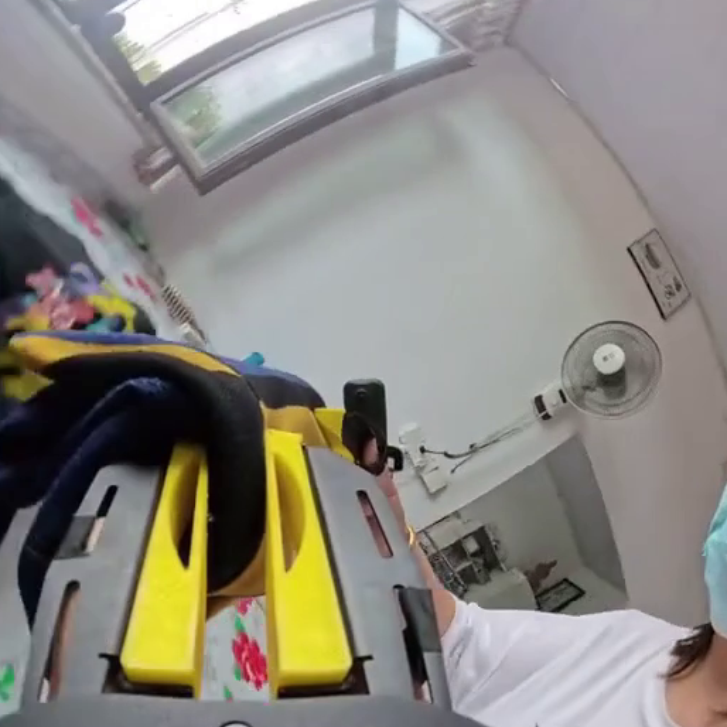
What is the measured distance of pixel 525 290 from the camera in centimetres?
218.7

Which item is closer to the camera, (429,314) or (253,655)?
(253,655)

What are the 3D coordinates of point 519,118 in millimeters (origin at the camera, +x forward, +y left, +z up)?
(2320, -1090, 1573)

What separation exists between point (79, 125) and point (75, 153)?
6.01 inches

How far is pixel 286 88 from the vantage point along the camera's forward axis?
1.946 m

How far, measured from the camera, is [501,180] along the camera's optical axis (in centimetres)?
224.9

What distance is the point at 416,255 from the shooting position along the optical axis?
84.48 inches

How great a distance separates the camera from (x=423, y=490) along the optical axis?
6.693 feet

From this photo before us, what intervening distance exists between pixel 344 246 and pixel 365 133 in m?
0.739

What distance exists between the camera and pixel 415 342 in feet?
6.889

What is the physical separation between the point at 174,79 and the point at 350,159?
3.445 ft

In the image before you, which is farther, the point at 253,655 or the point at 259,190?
the point at 259,190

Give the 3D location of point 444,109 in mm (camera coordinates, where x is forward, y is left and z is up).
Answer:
(2261, -584, 1553)

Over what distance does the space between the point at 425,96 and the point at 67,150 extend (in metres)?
2.019

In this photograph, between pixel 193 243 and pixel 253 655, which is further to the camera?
pixel 193 243

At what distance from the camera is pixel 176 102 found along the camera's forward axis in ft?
5.961

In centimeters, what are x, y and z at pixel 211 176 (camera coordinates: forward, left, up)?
(169.0, 65.2, 90.4)

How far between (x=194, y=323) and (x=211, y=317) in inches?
5.05

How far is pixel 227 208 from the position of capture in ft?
6.820

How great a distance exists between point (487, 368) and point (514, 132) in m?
1.511

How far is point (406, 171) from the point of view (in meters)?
2.195
